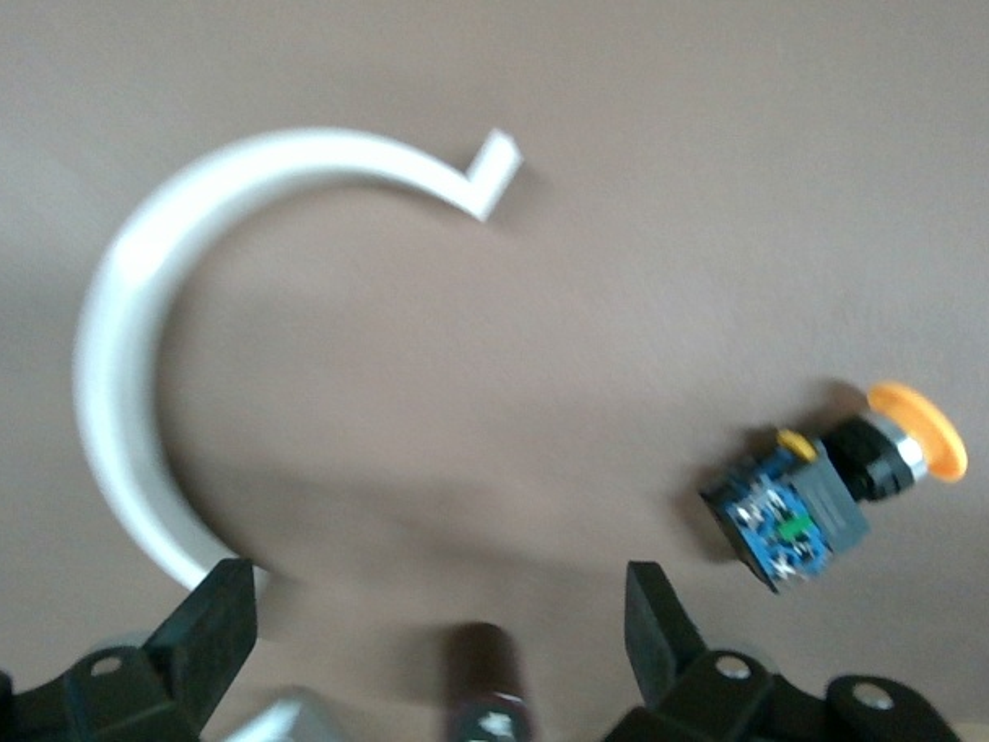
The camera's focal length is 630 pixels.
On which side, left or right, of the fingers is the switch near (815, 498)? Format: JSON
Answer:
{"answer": "right"}
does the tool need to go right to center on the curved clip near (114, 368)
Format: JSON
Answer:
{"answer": false}
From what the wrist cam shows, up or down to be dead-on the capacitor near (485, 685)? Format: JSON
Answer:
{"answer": "down"}
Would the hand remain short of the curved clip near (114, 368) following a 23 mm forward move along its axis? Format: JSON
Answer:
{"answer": true}
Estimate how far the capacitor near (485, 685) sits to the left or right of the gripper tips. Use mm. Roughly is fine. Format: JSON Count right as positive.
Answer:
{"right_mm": 12}
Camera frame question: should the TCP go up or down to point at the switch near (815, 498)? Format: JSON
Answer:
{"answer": "up"}
